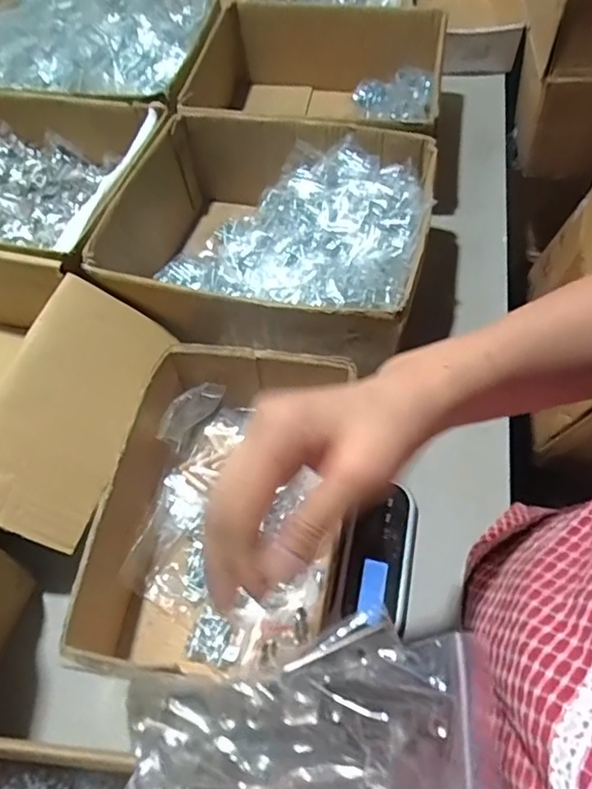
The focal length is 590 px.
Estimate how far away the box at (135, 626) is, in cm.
46.3
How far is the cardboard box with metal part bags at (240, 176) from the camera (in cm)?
65.0
